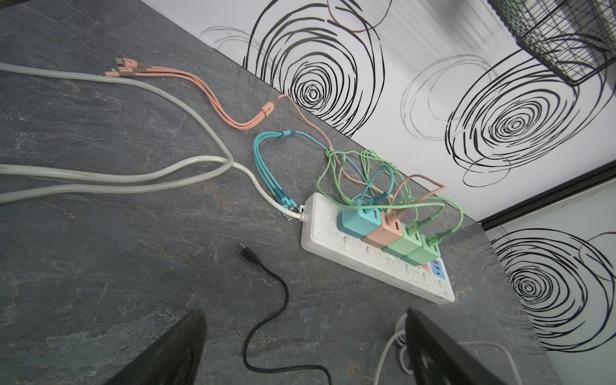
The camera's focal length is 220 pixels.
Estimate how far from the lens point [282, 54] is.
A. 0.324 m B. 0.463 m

B

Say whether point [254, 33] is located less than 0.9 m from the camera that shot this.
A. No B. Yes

B

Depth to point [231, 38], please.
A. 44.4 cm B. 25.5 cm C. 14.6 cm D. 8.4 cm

A

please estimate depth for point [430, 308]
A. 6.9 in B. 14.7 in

B

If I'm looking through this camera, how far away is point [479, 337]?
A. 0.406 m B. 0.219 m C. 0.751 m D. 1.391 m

A

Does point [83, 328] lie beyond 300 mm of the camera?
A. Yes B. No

B

